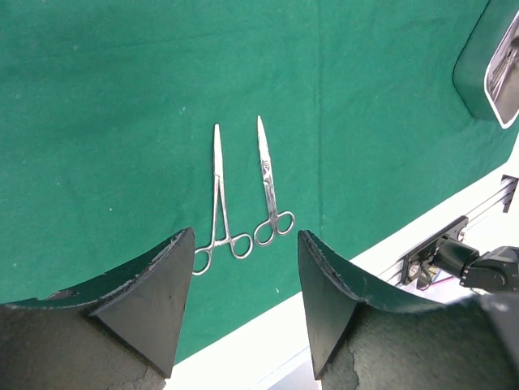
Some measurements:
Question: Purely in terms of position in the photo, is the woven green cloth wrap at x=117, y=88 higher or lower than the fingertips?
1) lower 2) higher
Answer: 2)

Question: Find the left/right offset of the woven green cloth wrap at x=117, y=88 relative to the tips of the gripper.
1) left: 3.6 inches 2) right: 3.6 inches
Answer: 1)

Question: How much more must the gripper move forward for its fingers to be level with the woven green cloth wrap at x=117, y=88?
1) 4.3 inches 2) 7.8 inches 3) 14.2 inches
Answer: 1)

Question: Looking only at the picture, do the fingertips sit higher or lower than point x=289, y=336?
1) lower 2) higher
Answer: 2)

